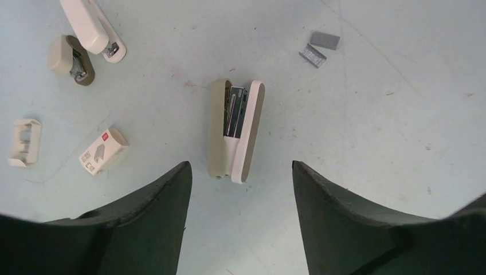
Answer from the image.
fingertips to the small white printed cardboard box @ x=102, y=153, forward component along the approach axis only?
0.091 m
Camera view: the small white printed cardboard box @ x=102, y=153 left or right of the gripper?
left
